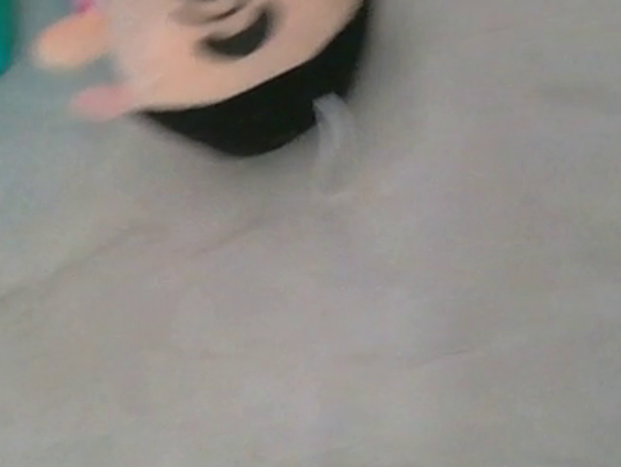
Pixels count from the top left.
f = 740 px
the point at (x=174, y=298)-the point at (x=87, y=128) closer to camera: the point at (x=174, y=298)
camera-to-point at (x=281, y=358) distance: 290 millimetres
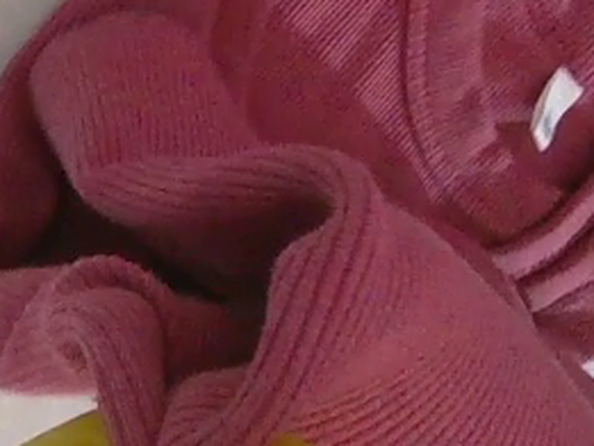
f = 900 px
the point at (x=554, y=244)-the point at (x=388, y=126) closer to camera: the point at (x=388, y=126)
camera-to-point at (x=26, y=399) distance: 226 millimetres
